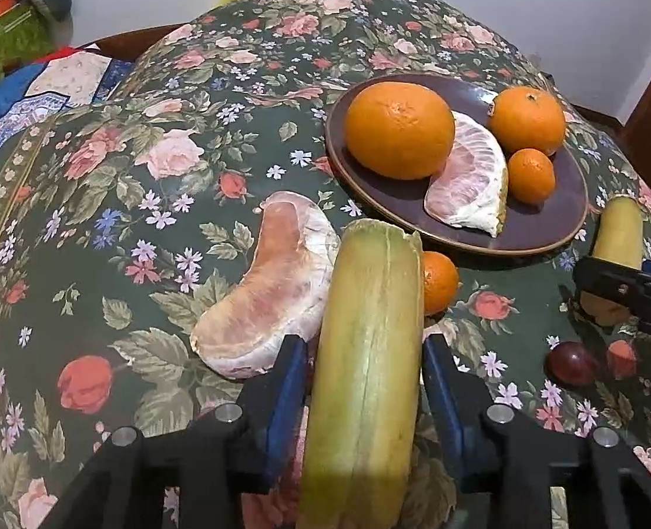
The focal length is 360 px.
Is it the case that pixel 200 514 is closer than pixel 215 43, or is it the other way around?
pixel 200 514

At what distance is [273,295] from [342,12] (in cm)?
49.0

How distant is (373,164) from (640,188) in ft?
1.037

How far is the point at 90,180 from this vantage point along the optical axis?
7.17 inches

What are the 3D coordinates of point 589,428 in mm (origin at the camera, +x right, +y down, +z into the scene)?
(118, 78, 120)

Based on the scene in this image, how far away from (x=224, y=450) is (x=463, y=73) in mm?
488

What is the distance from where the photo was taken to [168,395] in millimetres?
118

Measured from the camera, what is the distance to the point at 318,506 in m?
0.082

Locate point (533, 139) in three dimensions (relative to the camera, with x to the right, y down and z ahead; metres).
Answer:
(0.145, -0.089, 0.214)

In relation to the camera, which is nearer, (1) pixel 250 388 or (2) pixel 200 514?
(2) pixel 200 514

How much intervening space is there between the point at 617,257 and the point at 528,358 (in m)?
0.085

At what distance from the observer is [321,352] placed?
109mm

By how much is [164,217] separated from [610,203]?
0.928ft

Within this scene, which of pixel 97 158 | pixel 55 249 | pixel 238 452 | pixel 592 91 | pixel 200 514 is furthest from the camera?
pixel 592 91

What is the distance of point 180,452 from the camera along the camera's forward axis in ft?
0.224

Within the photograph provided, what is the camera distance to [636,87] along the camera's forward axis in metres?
1.367

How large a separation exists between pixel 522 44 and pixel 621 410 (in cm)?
179.0

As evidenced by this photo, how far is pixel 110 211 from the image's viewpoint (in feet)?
0.547

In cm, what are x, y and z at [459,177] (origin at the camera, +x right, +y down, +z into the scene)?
(7.9, -5.2, 20.1)

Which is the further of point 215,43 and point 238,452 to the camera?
point 215,43

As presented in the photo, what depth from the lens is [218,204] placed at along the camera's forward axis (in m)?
0.189

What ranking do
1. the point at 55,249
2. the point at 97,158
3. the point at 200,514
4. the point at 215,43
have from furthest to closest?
the point at 215,43 > the point at 97,158 > the point at 55,249 > the point at 200,514

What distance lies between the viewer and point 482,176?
0.197 meters
